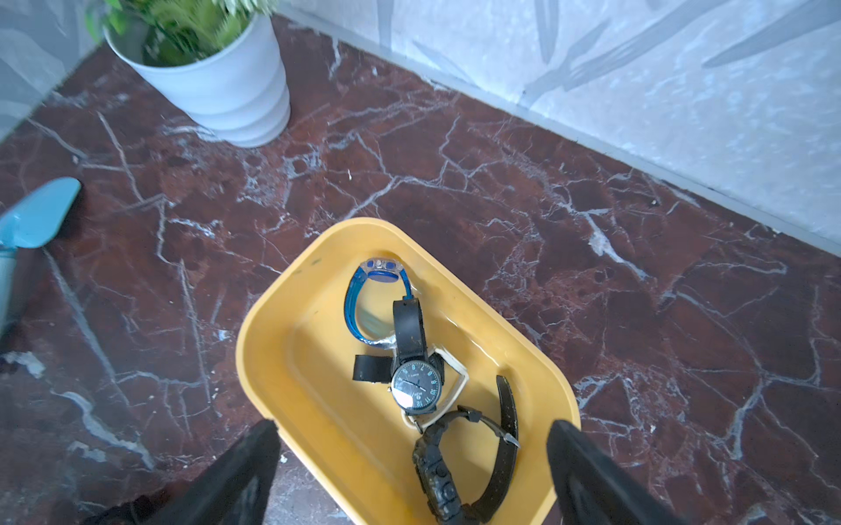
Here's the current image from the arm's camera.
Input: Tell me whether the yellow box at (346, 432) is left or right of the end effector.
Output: left
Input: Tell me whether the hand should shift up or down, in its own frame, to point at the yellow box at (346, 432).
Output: down
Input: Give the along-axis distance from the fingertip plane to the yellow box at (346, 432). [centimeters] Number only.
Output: 10.9
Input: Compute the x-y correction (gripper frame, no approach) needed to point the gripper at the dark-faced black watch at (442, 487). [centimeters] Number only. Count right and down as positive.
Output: [+2.1, +13.6]
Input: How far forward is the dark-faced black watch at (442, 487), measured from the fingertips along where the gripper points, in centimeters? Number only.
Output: 5.8
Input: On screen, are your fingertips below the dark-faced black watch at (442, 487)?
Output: no
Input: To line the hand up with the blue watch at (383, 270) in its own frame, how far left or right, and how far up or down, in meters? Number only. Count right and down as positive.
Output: [-0.026, +0.037]
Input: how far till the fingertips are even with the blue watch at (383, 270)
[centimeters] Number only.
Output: 17.7
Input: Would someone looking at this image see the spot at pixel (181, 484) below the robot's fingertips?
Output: yes
